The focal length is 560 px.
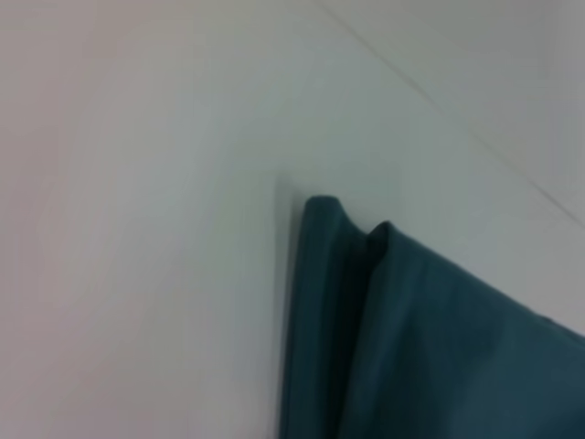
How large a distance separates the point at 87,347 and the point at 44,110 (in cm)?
7.8

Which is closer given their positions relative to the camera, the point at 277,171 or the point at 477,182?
the point at 277,171

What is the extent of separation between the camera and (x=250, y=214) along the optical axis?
8.76 inches

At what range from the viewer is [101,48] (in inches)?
8.11

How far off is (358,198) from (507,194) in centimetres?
14.7

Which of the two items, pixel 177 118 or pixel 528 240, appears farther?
pixel 528 240

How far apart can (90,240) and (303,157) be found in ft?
0.361

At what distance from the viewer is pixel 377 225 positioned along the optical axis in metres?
0.266

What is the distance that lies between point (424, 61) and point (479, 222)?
0.110 metres

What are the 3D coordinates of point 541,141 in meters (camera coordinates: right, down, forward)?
(0.196, -0.063, 0.434)

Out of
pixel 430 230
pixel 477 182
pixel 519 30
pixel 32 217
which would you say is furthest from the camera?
pixel 519 30

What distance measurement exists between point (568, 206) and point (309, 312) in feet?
0.952

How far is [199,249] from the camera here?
0.661 feet

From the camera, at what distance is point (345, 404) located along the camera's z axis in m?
0.214

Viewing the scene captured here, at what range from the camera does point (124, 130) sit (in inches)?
7.85

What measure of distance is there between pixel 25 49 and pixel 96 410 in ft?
0.389

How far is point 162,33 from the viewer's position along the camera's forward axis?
22.7 centimetres

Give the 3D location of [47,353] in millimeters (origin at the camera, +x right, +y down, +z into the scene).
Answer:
(-67, 37, 158)

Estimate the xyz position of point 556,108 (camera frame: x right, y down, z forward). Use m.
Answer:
(0.229, -0.098, 0.479)

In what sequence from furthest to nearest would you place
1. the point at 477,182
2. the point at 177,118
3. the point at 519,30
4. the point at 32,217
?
the point at 519,30, the point at 477,182, the point at 177,118, the point at 32,217

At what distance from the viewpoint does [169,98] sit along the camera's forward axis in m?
0.218

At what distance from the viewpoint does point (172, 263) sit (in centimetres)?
19.2

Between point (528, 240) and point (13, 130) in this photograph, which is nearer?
point (13, 130)
